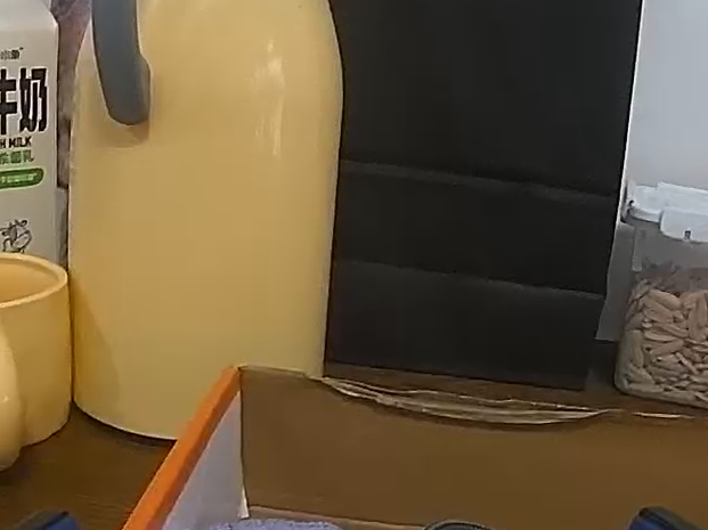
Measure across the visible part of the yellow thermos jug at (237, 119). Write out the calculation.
Physical size ≈ 13.3 cm
Endpoints: (74, 108), (341, 127)
Size in the image = sqrt((341 - 74)^2 + (127 - 108)^2) = 268 px
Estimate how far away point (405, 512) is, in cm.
34.7
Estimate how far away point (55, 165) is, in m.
0.501
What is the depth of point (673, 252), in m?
0.496
